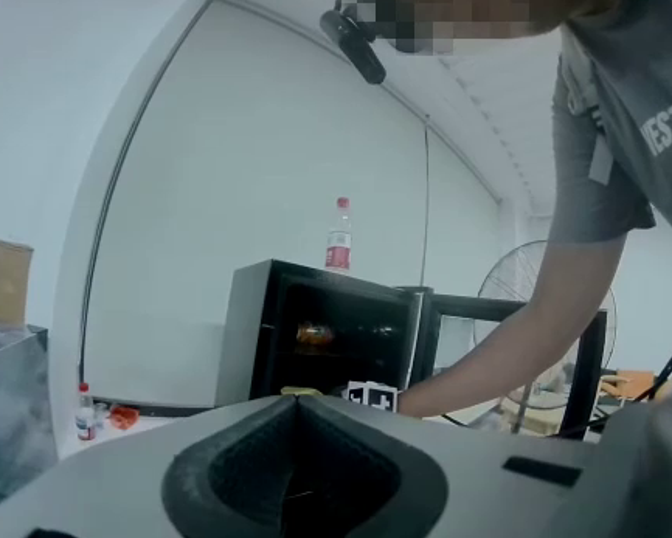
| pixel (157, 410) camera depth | 63.8 centimetres. |
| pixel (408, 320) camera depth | 51.6 centimetres. |
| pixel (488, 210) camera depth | 249.7 centimetres. |
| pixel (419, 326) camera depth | 50.2 centimetres. |
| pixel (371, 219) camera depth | 126.7 centimetres. |
